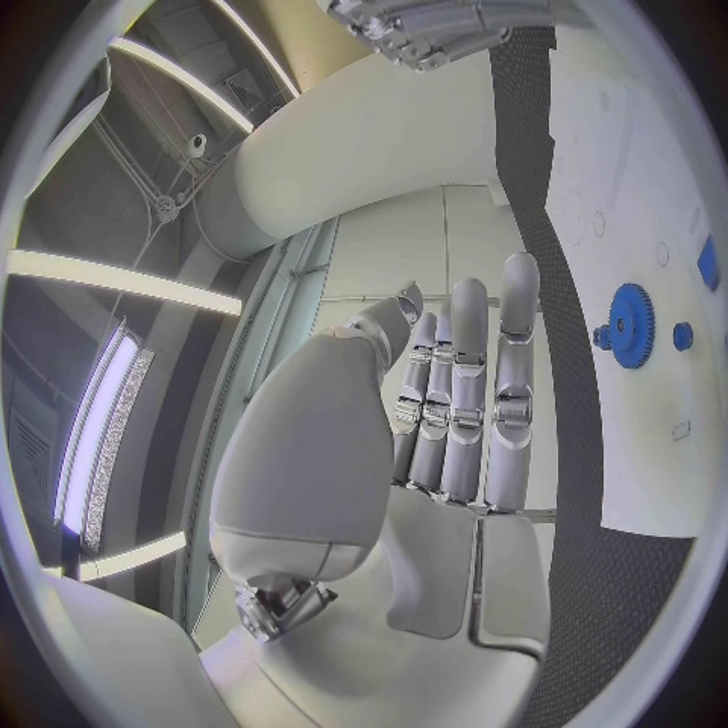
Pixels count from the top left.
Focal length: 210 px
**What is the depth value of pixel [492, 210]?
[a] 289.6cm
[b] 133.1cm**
b

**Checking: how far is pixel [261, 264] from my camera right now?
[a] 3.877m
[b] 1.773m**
b

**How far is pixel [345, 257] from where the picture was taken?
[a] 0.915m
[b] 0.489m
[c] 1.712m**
c

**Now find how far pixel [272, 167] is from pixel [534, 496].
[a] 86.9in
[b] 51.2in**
a

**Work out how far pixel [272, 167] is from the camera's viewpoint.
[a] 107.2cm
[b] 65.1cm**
a

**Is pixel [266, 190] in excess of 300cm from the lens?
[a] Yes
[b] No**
b

